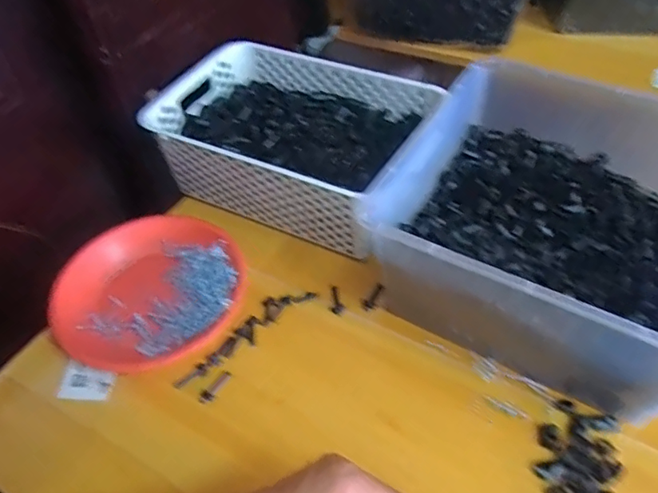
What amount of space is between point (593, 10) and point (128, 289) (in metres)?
0.82

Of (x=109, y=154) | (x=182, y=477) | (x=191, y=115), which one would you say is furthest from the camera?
(x=109, y=154)

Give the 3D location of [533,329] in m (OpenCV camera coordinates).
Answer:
(0.183, 0.074, 0.483)

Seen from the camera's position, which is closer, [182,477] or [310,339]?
[182,477]

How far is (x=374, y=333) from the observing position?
0.53 meters

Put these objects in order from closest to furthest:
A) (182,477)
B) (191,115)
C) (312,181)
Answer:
(182,477) < (312,181) < (191,115)

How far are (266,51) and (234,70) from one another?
49 millimetres

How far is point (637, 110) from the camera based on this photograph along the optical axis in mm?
569

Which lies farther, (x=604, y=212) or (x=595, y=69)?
(x=595, y=69)

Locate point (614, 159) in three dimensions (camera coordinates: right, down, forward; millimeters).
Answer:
(315, -96, 599)

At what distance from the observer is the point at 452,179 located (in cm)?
59.6

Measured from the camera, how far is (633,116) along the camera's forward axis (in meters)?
0.57

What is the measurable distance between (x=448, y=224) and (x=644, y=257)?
20.1cm

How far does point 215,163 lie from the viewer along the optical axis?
581 millimetres

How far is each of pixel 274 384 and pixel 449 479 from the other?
172 mm

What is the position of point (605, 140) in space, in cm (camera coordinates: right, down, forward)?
(30.3, -11.7, 59.6)

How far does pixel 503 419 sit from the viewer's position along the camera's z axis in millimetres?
467

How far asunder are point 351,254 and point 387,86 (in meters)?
0.21

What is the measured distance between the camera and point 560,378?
487 millimetres

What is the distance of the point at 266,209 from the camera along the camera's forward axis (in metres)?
0.61

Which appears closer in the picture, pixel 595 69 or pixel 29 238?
pixel 29 238

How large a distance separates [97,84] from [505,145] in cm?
49.8

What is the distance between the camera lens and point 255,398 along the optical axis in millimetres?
491
